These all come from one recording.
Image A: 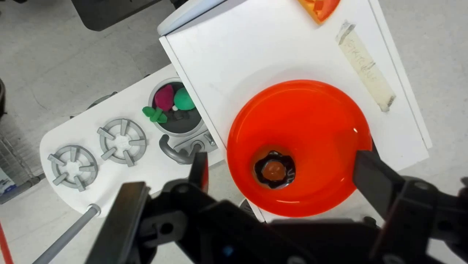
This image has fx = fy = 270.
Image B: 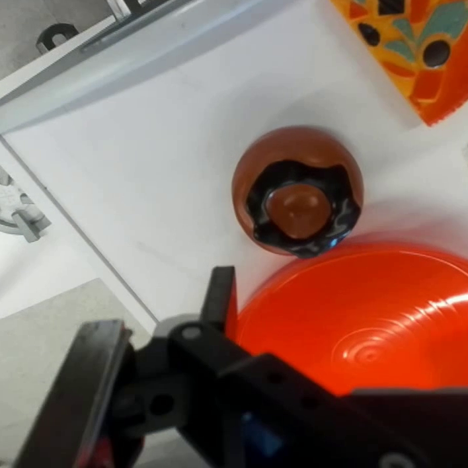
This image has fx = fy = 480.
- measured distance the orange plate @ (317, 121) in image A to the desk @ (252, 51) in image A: 12cm.
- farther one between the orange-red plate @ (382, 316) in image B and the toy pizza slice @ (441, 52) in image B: The orange-red plate.
